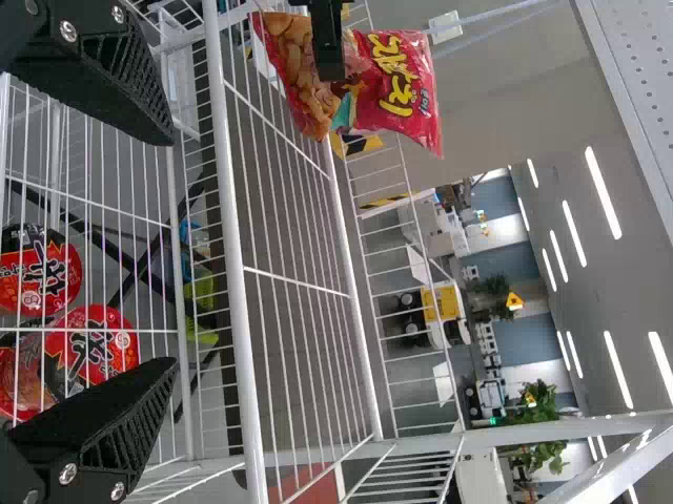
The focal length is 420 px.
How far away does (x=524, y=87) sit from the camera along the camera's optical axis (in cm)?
156.2

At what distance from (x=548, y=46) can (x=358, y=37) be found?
133.0 cm

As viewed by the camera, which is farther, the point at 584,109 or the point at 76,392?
the point at 584,109

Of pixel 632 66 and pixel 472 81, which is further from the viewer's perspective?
pixel 472 81

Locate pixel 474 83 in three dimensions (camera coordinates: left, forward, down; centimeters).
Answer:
(-51.2, 158.1, -63.9)

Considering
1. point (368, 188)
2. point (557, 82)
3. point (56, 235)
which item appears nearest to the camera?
point (56, 235)

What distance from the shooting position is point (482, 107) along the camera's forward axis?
1.649 m

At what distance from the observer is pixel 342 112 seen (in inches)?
19.40

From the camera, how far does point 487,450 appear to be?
13.471ft

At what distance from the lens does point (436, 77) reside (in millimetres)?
1644

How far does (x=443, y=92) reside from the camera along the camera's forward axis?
5.328ft

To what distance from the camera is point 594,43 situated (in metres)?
0.476

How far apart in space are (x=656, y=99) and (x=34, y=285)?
0.821 m

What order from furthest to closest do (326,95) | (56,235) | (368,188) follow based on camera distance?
(368,188) → (56,235) → (326,95)

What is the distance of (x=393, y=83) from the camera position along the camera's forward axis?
45.8 centimetres

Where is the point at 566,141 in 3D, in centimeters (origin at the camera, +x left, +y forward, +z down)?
(-111.7, 204.3, -54.0)

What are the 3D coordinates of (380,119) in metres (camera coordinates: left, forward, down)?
(-0.045, 0.479, -0.151)

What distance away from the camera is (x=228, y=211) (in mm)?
307

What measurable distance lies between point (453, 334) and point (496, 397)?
4.114 metres

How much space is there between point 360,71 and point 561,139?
192.5 cm

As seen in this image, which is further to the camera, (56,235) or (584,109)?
(584,109)

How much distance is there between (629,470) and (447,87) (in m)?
1.580
